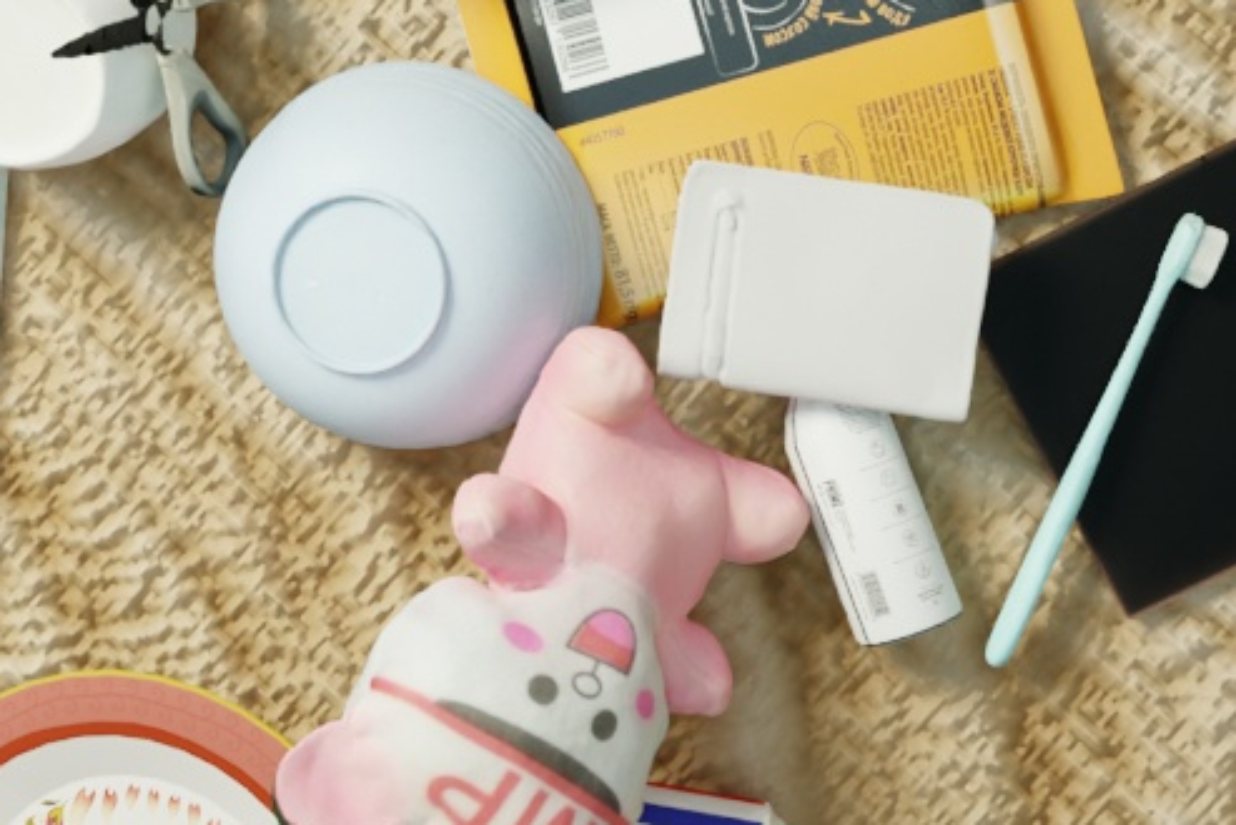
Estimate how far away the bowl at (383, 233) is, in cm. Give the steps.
Opposite edges: (212, 255), (603, 255)
Physical size ≈ 14.4 cm
Apparent size = 603 - 212 = 391 px
Focal length ≈ 2300 px
Depth = focal length × physical size / apparent size = 2300 × 14.4 / 391 = 84.7 cm
